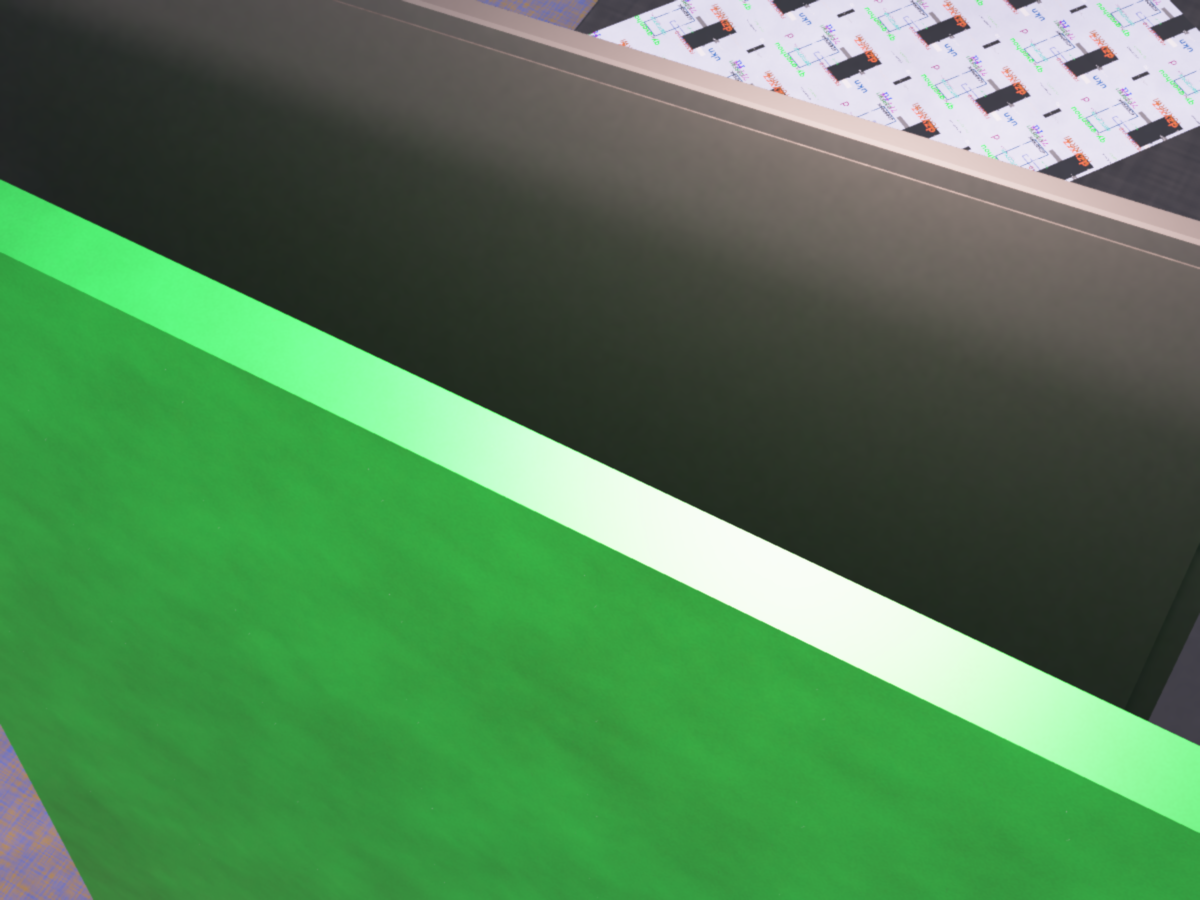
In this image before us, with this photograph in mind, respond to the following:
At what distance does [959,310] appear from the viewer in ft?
1.952

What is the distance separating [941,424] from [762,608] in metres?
0.167

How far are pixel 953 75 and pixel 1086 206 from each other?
1.955 ft

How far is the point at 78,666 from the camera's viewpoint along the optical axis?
0.794m

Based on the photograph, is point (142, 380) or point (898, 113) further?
point (898, 113)

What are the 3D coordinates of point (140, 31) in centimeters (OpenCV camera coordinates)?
(-14.2, -13.0, 64.8)

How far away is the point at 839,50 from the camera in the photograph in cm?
113.1

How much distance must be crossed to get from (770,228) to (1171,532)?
157mm

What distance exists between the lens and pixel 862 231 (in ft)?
1.920

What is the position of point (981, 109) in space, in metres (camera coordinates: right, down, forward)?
(0.202, -0.180, 1.107)

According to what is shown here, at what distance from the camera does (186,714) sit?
770 mm

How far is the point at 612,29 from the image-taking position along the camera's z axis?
114.0 cm

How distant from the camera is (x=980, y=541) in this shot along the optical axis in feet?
2.236

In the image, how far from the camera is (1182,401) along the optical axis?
58.7 centimetres

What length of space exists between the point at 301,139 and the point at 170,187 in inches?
2.92

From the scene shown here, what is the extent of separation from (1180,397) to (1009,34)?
594 millimetres

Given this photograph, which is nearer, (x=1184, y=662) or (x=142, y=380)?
(x=142, y=380)

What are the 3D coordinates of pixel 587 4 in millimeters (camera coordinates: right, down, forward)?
(-14, -506, 2378)

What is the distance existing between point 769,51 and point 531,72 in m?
0.564

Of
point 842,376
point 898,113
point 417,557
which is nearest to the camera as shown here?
point 417,557

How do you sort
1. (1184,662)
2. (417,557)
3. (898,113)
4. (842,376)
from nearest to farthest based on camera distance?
(417,557)
(842,376)
(1184,662)
(898,113)

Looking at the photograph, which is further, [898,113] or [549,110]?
[898,113]

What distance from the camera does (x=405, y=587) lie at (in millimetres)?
583
